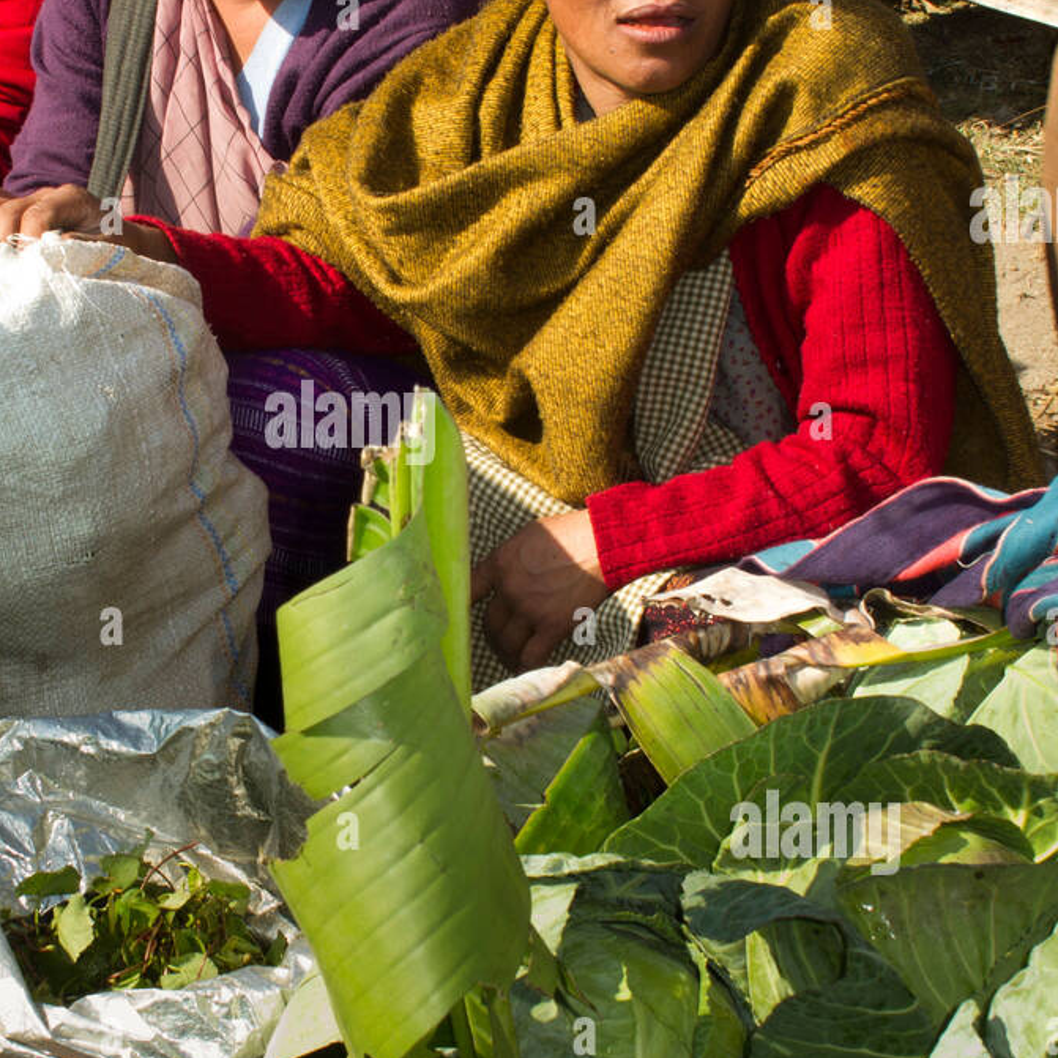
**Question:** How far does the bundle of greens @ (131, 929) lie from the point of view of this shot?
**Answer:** About 122 cm.

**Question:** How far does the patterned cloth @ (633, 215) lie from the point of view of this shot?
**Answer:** About 153 cm.

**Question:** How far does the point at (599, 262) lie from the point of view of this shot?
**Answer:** About 154 cm.

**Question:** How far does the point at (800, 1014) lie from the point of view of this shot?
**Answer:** About 108 cm.

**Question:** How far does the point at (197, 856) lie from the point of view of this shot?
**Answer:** About 128 cm.

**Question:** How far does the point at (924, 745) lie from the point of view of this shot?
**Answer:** About 120 cm.

